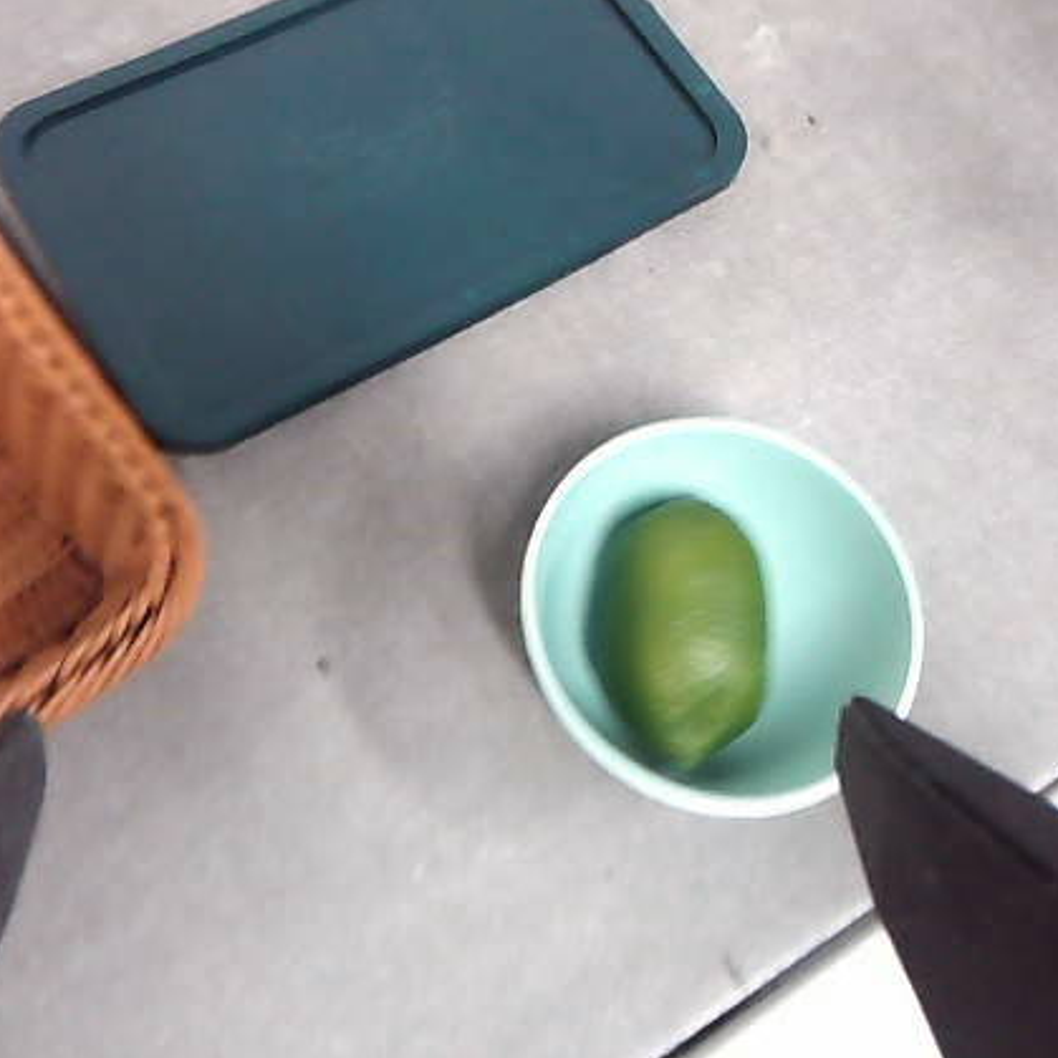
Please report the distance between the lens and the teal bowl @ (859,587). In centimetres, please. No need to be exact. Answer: The teal bowl @ (859,587) lies at roughly 36 centimetres from the camera.
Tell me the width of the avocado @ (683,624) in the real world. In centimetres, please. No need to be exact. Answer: A gripper closing on the avocado @ (683,624) needs an opening of about 5 centimetres.
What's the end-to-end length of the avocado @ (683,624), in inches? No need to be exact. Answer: The estimated length of the avocado @ (683,624) is 3 inches.
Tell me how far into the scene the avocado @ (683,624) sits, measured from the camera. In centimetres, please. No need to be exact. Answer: The depth of the avocado @ (683,624) is 34 centimetres.
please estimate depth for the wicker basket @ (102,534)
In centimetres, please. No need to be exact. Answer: The wicker basket @ (102,534) lies at roughly 36 centimetres from the camera.
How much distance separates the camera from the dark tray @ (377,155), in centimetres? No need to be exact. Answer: The camera sees the dark tray @ (377,155) at a depth of 45 centimetres.
